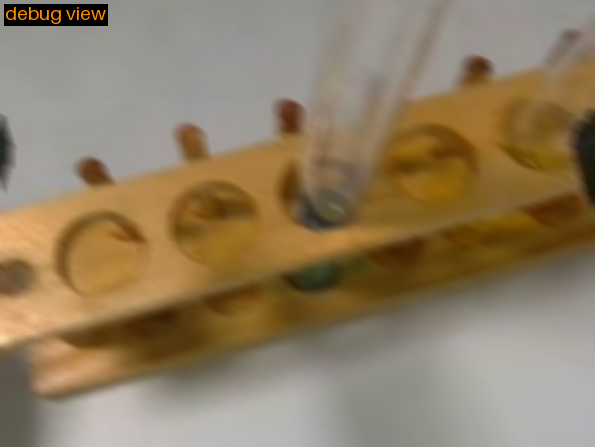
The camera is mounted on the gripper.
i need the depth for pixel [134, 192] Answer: About 19.3 cm.
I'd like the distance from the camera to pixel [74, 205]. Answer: About 19.1 cm.
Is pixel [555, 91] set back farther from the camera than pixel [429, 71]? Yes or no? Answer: No
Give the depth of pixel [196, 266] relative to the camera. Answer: Pixel [196, 266] sits about 18.7 cm away.
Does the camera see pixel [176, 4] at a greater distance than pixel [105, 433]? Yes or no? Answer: Yes
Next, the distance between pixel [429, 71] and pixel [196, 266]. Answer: Just about 16.3 cm.
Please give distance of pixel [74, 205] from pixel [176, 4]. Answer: approx 16.0 cm
